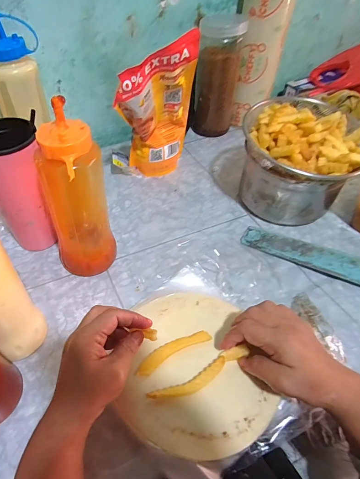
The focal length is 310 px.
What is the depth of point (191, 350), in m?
0.343
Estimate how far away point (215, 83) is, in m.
0.616
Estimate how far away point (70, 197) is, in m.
0.374
